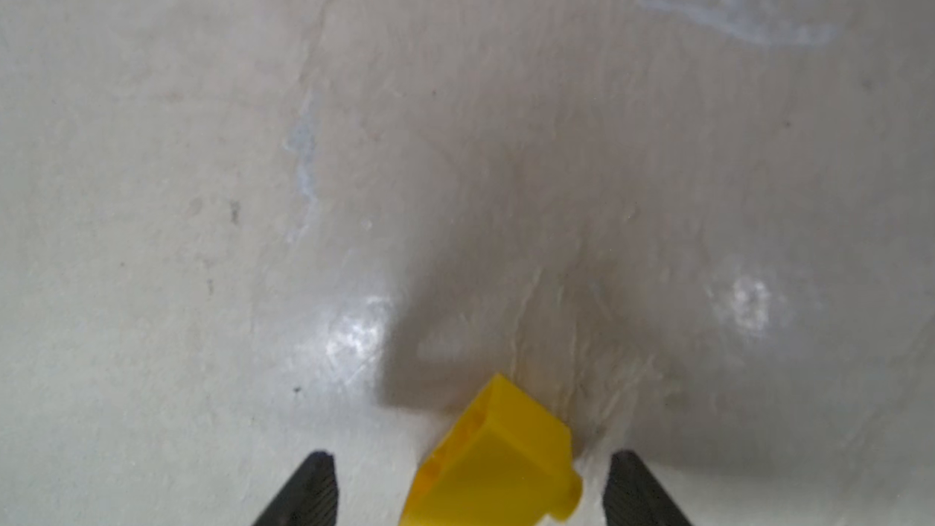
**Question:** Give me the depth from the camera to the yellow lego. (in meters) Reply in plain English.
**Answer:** Approximately 0.095 m.

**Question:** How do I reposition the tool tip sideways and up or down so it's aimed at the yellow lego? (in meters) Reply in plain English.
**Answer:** Shift it 0.006 m to the right and 0.001 m up.

